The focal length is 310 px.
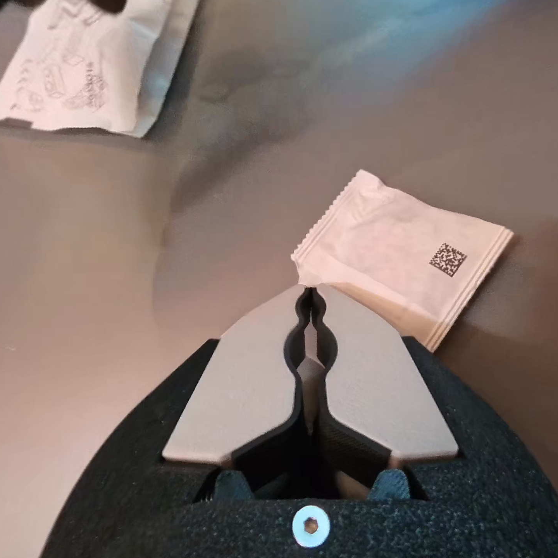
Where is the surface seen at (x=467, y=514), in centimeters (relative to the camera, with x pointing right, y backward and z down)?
(3.3, -4.7, 4.1)

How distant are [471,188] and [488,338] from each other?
74 millimetres

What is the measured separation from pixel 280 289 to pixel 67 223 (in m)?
0.12

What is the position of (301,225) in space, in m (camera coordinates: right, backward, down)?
(0.013, -0.160, -0.025)

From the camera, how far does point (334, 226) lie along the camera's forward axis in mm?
154

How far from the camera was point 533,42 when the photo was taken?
0.554 ft

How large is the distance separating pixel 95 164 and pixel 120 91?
41 mm

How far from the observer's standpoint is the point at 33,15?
24.1 cm

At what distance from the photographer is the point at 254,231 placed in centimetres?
16.4

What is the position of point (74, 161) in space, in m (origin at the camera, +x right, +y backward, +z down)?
(-0.113, -0.200, -0.064)

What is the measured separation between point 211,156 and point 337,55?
0.09 meters

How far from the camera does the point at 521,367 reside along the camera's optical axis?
4.64 inches

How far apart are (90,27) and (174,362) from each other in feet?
0.63

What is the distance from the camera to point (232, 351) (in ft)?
0.30

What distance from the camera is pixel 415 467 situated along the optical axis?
0.182 ft

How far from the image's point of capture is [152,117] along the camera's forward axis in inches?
7.59

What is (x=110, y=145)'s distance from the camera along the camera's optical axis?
19.9 centimetres
